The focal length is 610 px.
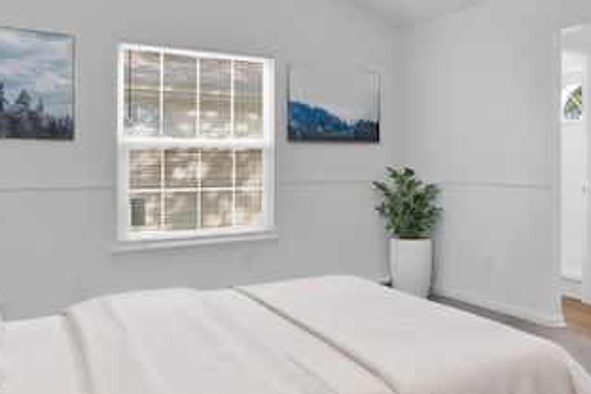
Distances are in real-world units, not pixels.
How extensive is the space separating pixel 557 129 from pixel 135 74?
10.4ft

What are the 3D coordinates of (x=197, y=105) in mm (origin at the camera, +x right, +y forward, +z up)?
(-736, 5047, 737)

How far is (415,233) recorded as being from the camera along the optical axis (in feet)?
17.5

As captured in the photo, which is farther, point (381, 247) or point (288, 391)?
point (381, 247)

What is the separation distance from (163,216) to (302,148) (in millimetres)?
1241

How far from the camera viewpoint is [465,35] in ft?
16.2

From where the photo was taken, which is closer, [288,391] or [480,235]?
[288,391]

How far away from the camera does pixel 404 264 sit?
210 inches

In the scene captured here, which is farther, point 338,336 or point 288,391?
point 338,336

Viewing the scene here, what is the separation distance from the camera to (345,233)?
5.56m

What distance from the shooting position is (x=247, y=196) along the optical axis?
5.29 meters

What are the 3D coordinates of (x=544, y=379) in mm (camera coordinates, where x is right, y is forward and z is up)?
(827, 1951, -609)

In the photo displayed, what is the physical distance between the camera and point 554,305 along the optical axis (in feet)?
14.0

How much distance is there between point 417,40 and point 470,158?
1.31 meters

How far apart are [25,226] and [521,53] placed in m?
3.69

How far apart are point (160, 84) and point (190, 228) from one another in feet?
3.74

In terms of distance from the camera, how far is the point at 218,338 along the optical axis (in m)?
2.29

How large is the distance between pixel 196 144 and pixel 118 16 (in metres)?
1.08

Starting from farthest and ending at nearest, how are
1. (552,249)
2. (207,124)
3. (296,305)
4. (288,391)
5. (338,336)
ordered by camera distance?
(207,124) > (552,249) > (296,305) > (338,336) > (288,391)

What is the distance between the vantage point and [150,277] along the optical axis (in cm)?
488

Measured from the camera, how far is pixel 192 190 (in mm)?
5093

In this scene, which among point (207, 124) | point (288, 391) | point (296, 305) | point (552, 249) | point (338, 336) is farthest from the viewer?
point (207, 124)

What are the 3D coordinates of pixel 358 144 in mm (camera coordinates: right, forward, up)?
(599, 5602, 483)
